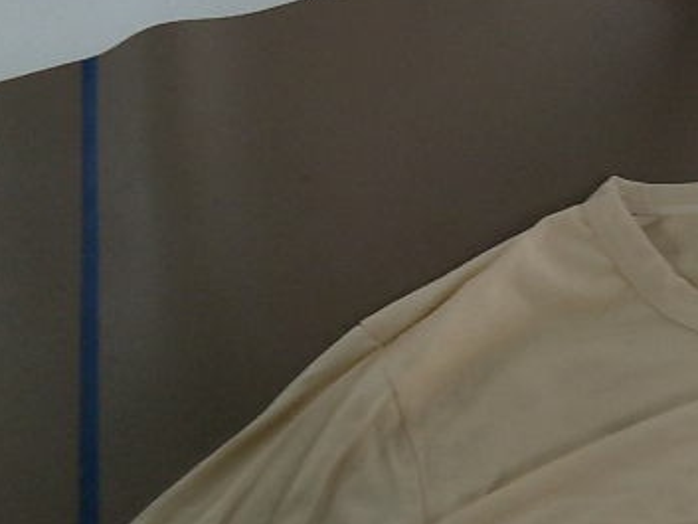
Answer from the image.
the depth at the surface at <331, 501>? 410mm
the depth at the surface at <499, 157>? 452mm
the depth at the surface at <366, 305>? 442mm
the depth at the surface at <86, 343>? 473mm
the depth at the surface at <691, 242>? 411mm
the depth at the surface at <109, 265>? 486mm
